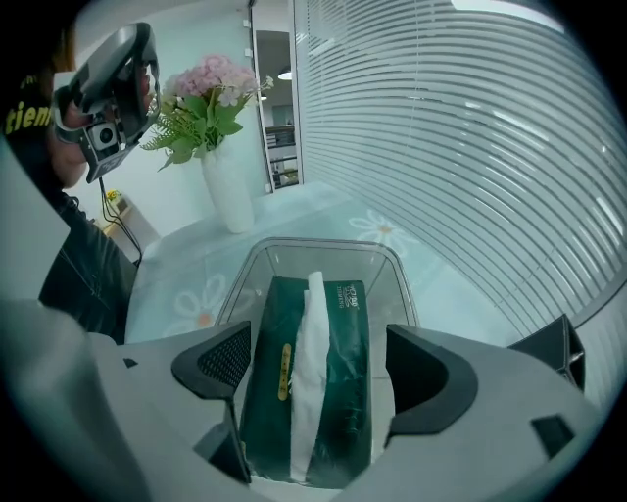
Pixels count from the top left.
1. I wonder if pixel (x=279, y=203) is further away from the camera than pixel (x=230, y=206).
yep
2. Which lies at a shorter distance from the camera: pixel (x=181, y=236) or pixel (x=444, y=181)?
pixel (x=444, y=181)
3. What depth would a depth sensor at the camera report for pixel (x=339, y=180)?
roughly 0.527 m
